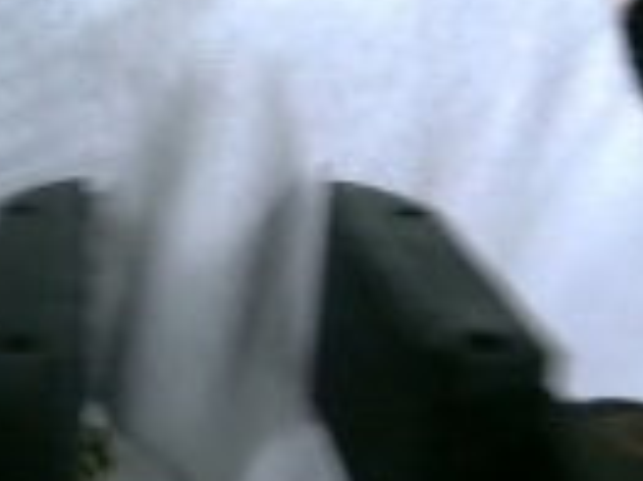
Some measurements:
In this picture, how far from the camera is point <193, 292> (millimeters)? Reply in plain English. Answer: About 95 mm.
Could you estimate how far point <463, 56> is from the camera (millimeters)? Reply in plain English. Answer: Depth: 104 mm.
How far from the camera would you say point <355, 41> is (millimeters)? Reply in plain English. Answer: Looks like 98 mm.
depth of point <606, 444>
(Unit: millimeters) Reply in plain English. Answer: About 76 mm from the camera.
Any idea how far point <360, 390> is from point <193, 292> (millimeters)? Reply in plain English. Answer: My estimate is 18 mm.
